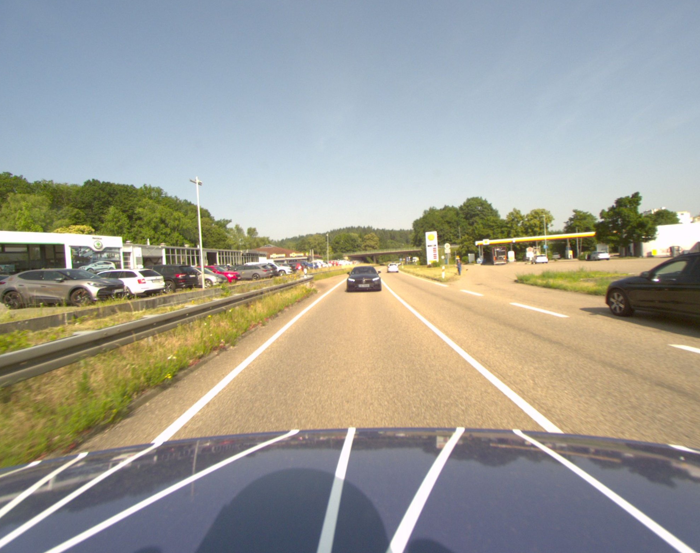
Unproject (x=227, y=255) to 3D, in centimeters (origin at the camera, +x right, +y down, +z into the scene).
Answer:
(-2737, -465, 7204)

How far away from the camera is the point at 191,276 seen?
18704 millimetres

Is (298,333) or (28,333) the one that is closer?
(298,333)

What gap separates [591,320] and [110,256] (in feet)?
123

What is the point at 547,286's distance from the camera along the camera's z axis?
17718mm

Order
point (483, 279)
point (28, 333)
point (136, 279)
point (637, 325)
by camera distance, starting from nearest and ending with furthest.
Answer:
point (637, 325)
point (28, 333)
point (136, 279)
point (483, 279)

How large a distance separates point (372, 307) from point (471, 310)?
3.57 metres

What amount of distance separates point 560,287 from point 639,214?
4436 centimetres

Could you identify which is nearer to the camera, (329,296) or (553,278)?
(329,296)

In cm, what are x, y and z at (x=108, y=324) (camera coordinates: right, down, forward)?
(-789, 157, 1064)

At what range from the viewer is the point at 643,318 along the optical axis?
7.64m

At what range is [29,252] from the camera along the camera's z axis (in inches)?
1076

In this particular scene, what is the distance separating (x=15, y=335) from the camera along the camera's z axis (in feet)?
27.4

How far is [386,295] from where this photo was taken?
53.3 ft

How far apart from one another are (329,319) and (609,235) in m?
57.6

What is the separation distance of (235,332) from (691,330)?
10.4 m

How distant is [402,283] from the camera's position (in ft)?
81.4

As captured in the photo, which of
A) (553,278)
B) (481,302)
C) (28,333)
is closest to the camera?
(28,333)

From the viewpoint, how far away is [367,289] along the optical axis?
20.6m

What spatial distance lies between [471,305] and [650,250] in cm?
5551

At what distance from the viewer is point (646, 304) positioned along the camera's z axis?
24.6 ft

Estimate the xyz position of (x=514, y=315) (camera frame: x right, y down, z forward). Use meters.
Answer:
(5.04, 1.18, 9.78)
